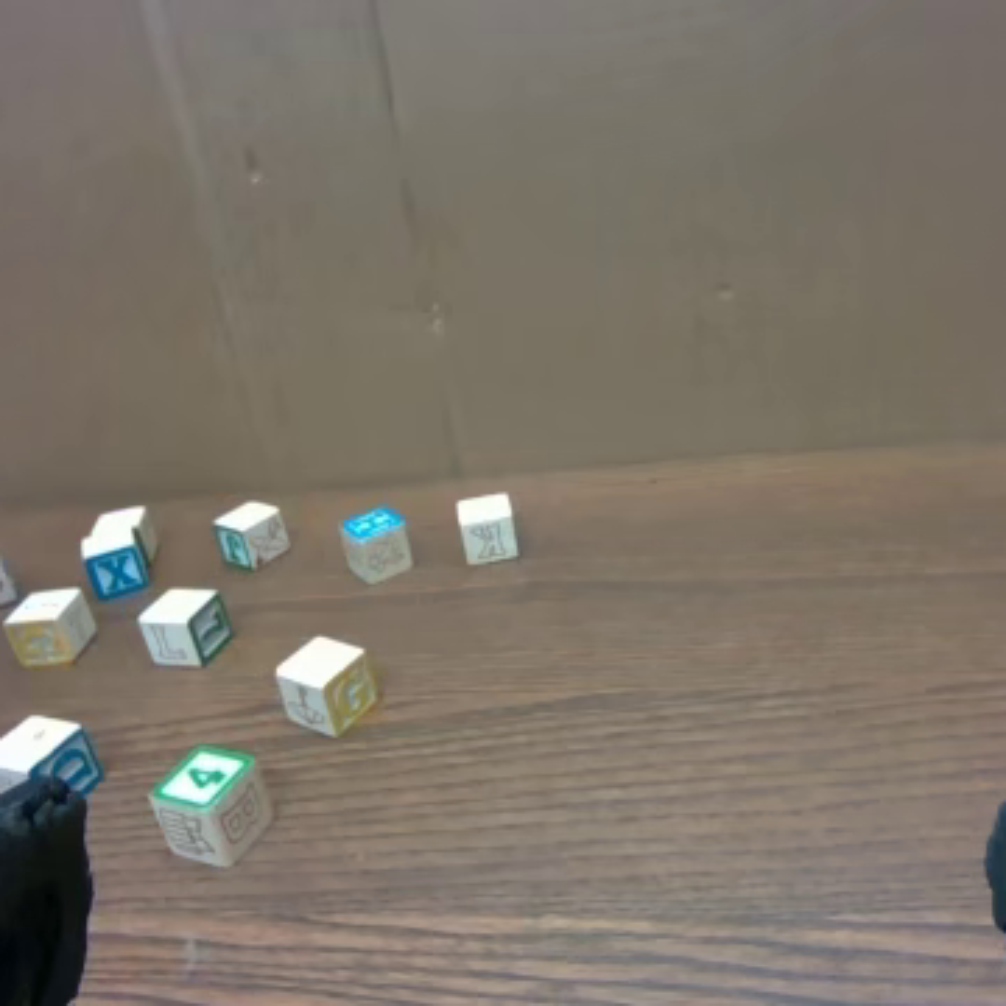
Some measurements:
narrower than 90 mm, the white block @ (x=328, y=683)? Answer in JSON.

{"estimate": true}

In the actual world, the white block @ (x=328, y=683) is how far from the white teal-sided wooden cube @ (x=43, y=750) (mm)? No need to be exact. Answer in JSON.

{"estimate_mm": 119}

